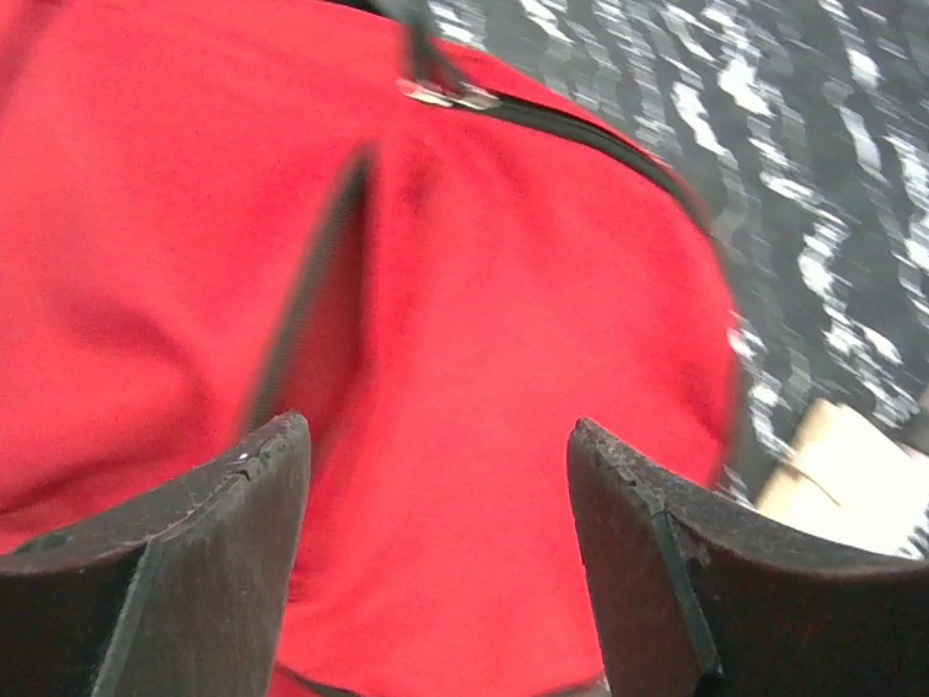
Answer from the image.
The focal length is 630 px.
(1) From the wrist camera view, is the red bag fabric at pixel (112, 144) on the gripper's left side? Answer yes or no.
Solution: Yes.
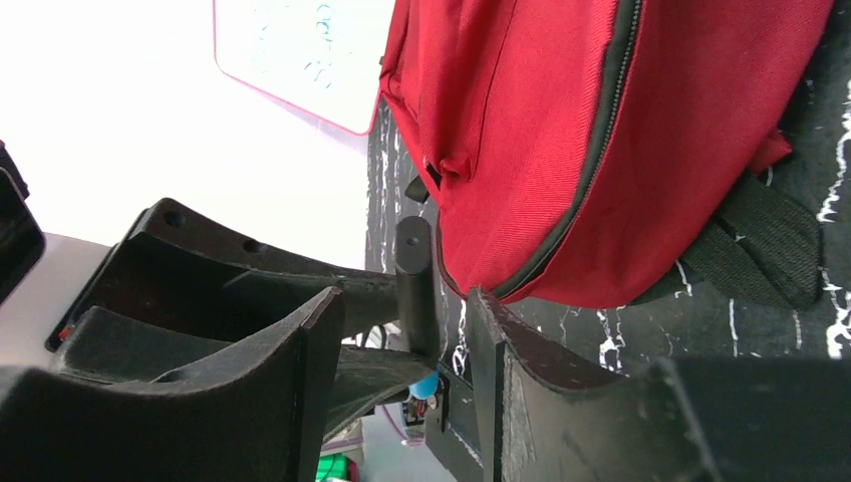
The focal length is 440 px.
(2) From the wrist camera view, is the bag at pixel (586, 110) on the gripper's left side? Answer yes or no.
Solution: No.
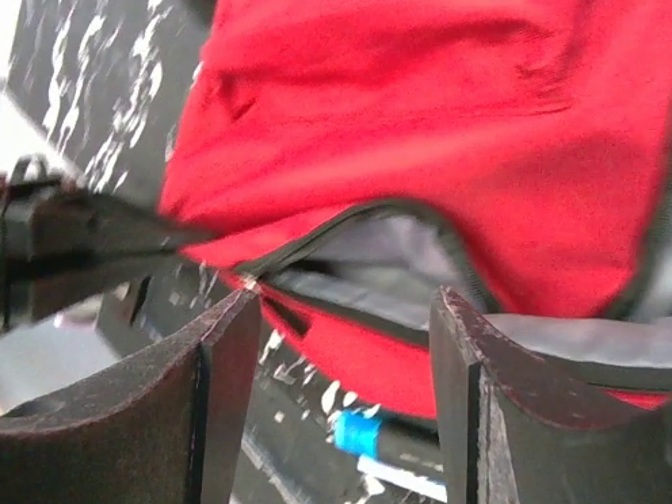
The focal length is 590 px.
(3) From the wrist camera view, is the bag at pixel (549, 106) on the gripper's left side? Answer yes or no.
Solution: No.
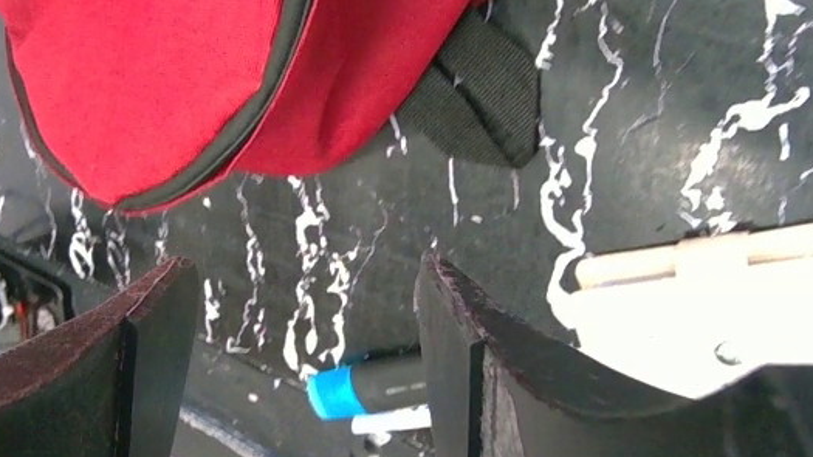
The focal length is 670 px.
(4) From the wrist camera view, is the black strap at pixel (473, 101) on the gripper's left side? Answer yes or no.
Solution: No.
